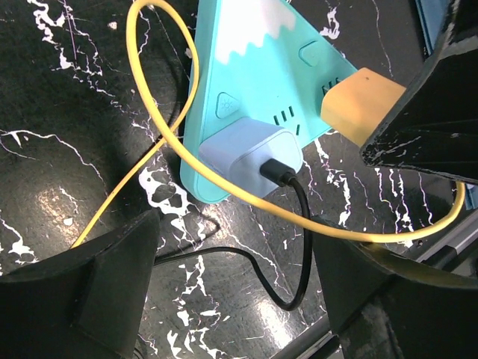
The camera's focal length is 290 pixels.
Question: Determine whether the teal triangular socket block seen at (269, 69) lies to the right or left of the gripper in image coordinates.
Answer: right

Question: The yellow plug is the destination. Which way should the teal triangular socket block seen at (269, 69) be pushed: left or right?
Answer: right

